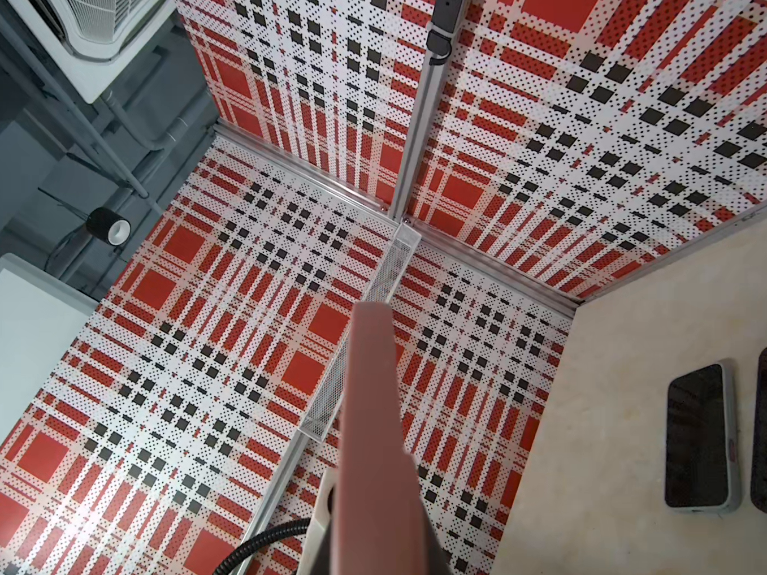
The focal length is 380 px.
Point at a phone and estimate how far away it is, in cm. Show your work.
Pixel: (701, 429)
Opposite edges: (694, 371), (703, 512)
Size in the image = √((703 − 694)² + (512 − 371)²) = 141 px
True size ≈ 14.7 cm
Depth = focal length × true size / size in the image = 380 × 14.7 / 141 = 39.6 cm
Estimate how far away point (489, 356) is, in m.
0.859
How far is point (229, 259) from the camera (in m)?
0.870
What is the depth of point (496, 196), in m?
0.724
